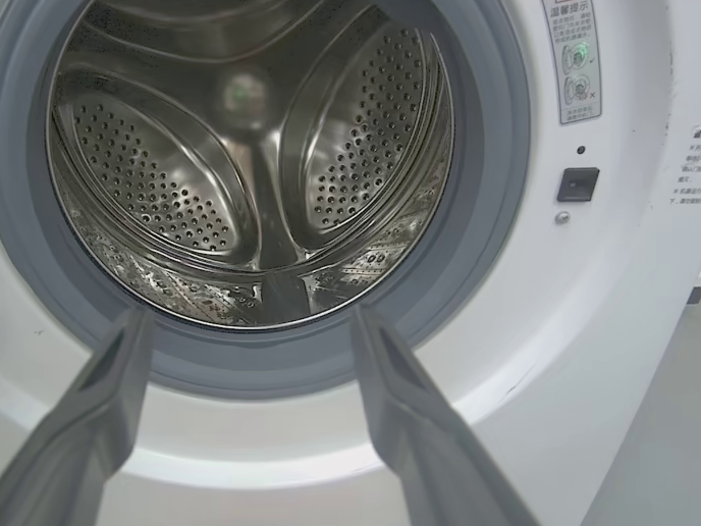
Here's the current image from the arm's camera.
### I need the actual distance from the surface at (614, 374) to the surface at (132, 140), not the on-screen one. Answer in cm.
60.9cm

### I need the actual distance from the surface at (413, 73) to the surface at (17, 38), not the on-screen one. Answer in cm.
53.4cm

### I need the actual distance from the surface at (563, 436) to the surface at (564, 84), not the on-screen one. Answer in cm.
28.0cm

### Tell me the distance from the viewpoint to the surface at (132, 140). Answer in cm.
65.7cm

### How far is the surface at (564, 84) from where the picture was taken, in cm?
32.2cm

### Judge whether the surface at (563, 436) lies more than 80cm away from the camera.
No

